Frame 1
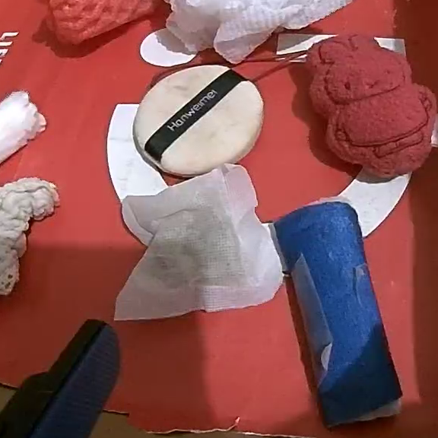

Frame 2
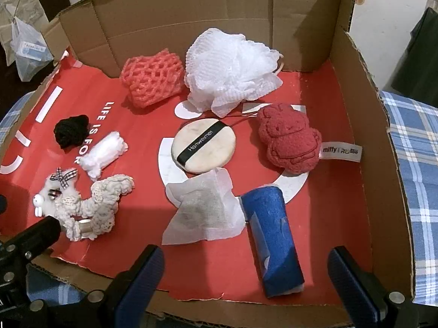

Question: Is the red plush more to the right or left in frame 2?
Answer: right

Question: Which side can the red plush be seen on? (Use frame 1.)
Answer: right

